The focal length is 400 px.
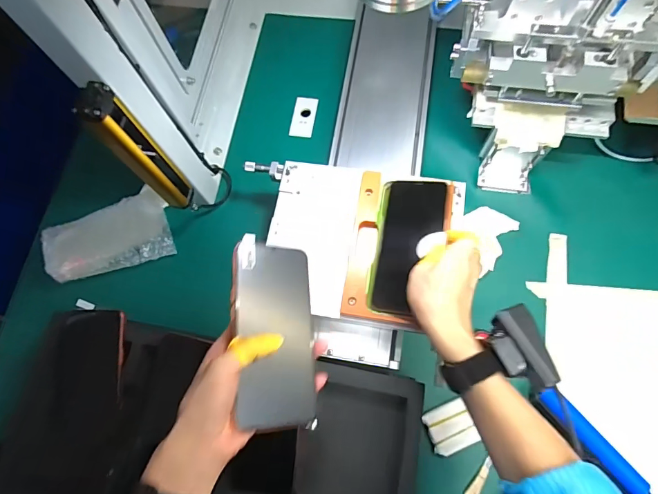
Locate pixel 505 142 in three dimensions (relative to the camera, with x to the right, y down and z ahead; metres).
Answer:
(0.239, -0.142, 0.540)

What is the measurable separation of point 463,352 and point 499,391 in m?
0.04

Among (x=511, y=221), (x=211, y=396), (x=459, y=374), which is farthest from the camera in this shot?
(x=511, y=221)

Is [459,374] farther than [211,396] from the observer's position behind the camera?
Yes

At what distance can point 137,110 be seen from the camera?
0.42 metres

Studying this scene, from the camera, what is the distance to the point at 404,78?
58.1cm

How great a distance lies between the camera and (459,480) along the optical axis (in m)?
0.51

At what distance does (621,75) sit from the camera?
1.424 feet

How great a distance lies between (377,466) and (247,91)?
1.995 feet

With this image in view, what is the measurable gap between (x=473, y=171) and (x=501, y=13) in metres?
0.23

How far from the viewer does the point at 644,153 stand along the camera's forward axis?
0.58 meters

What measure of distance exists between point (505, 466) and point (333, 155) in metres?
0.43

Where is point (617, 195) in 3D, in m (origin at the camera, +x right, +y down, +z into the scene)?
(0.436, -0.078, 0.605)

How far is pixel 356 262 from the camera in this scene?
47.1cm

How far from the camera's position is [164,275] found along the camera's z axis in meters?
0.61

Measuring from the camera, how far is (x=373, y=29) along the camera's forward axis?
0.60 metres

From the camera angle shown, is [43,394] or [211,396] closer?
[211,396]

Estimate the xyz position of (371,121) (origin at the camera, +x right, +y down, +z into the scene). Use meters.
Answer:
(0.061, -0.181, 0.573)

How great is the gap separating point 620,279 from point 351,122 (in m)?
0.48

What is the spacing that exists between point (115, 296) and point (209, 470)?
15.54 inches

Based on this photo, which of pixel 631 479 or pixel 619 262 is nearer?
pixel 631 479

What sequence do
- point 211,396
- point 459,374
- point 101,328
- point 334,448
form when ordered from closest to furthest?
1. point 211,396
2. point 459,374
3. point 334,448
4. point 101,328

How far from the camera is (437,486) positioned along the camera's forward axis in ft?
1.68
